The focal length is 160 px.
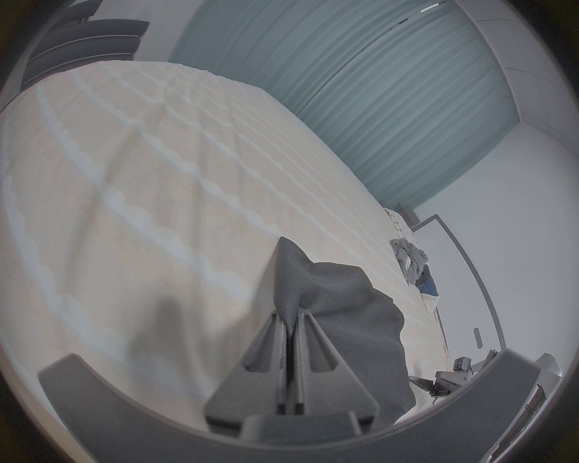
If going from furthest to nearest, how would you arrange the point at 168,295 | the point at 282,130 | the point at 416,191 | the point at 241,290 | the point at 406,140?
the point at 416,191 > the point at 406,140 > the point at 282,130 > the point at 241,290 > the point at 168,295

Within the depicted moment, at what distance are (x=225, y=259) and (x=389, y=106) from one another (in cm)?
172.1

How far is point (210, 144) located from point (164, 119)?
7.5cm

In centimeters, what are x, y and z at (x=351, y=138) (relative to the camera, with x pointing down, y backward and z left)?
(-86.7, -126.6, -58.5)

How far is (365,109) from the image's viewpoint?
1075 mm

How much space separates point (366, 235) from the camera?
43.2cm

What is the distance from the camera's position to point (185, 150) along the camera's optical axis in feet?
0.470

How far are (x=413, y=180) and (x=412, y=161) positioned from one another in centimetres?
22.8

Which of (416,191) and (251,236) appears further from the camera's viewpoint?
(416,191)

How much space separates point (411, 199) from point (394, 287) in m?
1.715

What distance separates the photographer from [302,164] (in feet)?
1.246

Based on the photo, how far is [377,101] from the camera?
1003mm

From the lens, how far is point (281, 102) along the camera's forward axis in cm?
115.1

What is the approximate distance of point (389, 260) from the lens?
1.595 ft

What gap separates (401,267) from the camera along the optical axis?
564 millimetres

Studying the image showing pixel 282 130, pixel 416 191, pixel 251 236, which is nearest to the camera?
pixel 251 236

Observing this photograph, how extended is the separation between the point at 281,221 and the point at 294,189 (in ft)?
0.318

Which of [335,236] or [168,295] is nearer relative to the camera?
[168,295]

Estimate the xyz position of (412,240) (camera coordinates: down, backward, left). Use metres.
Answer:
(0.071, -1.028, -0.973)

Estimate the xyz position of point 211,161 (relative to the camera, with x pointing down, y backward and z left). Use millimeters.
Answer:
(-85, -167, 93)

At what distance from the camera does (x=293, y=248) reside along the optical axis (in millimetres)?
170

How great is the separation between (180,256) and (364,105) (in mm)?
1652

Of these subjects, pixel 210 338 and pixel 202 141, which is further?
pixel 202 141
